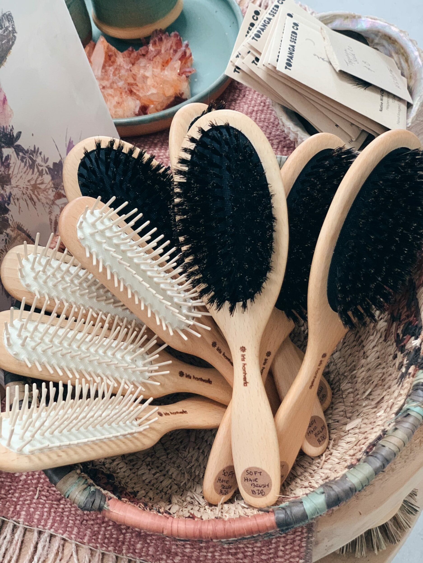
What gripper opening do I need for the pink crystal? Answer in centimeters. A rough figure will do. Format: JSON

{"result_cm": 7}

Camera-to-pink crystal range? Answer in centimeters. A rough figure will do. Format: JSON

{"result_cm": 61}

